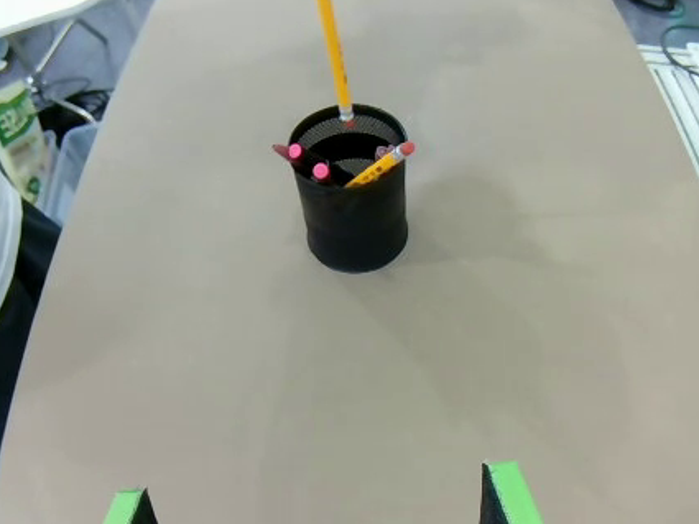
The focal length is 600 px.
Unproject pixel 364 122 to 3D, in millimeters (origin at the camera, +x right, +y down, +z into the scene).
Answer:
(11, -103, 431)

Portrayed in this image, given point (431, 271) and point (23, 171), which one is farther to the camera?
point (23, 171)

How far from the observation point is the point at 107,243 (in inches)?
19.99

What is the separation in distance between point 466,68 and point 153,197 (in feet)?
1.120

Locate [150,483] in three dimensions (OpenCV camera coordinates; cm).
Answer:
(-14.0, 15.5, 38.3)

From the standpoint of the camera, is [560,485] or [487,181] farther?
[487,181]

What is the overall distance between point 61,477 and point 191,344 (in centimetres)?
14.5

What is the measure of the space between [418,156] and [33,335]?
14.71 inches

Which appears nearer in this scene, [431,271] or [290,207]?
[431,271]

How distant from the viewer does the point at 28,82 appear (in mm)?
2100

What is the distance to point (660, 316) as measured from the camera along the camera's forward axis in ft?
1.391

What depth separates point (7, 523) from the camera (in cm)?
36.9

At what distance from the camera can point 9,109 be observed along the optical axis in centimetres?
155.7

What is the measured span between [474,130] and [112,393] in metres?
0.392

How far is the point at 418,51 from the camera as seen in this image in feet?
2.031

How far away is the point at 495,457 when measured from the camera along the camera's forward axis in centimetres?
37.7

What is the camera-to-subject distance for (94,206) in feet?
1.757

